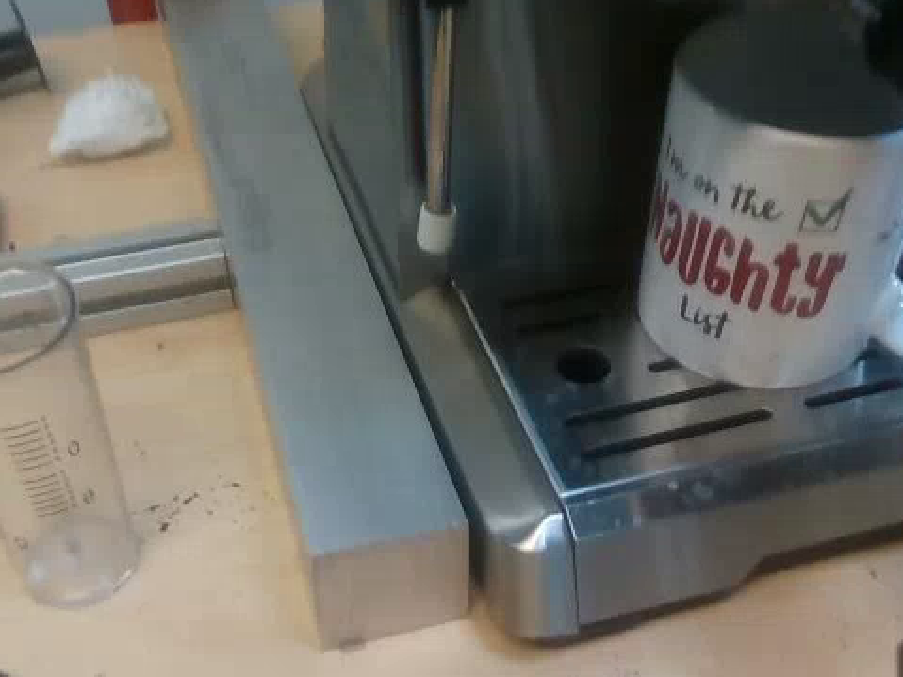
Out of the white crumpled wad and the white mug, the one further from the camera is the white crumpled wad.
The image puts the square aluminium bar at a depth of 41.6cm.
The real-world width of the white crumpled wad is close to 5.5cm.
